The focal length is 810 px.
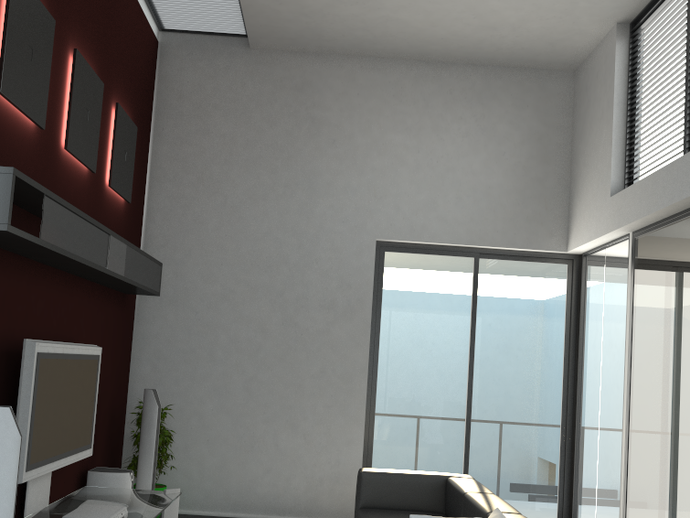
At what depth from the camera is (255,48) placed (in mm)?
8039

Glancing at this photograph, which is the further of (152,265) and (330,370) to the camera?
(330,370)

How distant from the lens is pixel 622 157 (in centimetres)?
683

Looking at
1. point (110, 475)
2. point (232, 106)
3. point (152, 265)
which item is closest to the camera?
point (110, 475)

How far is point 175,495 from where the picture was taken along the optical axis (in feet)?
19.5

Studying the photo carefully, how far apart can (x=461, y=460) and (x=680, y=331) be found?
2.78 meters

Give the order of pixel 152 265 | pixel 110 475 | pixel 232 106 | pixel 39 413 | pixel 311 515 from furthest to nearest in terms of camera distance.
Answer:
pixel 232 106
pixel 311 515
pixel 152 265
pixel 110 475
pixel 39 413

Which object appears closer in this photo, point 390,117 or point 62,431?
point 62,431

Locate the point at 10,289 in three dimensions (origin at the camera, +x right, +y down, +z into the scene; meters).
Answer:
(-1.91, 0.17, 4.59)

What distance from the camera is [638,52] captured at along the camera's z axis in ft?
22.2

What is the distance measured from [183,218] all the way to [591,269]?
12.8 feet

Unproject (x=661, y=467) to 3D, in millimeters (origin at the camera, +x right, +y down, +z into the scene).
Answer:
(2244, 1476, 5725)

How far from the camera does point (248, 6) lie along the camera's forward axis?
23.3 feet

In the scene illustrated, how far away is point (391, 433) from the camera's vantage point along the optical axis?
7700 mm

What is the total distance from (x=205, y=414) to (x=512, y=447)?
295 cm

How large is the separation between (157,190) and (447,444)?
3.70 meters

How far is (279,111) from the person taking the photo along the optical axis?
7.97 m

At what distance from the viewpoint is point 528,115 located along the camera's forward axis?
26.4ft

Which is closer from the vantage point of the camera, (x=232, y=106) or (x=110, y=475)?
(x=110, y=475)

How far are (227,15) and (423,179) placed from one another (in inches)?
94.5

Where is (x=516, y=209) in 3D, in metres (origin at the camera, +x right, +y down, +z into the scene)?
(1.67, -0.48, 7.91)

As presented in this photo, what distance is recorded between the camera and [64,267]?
17.3ft

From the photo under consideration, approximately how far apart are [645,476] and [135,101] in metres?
5.23
